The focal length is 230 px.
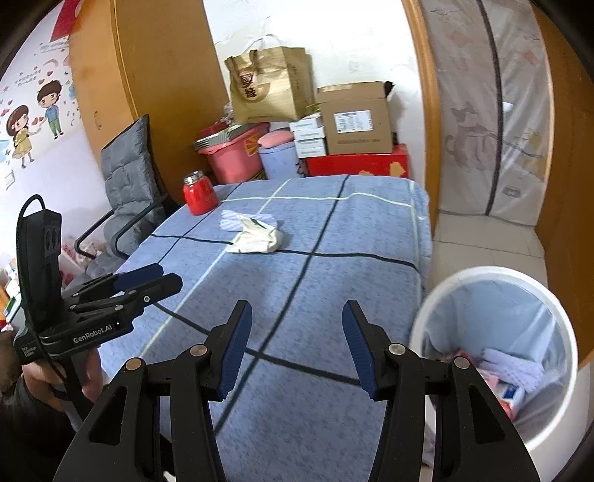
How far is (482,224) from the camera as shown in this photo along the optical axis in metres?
0.997

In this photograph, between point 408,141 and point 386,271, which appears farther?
point 408,141

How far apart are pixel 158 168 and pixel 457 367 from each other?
0.998 meters

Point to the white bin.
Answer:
(557,315)

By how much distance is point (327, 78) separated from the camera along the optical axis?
758 millimetres

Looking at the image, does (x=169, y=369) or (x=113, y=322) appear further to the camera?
(x=113, y=322)

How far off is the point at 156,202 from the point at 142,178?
0.321 ft

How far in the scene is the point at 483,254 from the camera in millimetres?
854

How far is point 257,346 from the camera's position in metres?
0.228

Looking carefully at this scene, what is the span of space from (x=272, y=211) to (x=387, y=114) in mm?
557

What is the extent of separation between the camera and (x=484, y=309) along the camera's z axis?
0.231 m

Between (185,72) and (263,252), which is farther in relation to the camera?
(185,72)

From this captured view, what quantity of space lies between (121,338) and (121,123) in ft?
2.895

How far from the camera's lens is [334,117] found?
712 mm

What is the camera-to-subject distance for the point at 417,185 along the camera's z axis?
430 millimetres

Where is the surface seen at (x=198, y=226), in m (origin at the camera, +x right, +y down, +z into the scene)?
(-0.225, -0.053, 0.496)

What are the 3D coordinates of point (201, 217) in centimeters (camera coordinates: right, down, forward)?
(-23.7, -8.2, 53.9)

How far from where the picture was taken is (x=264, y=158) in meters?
0.921
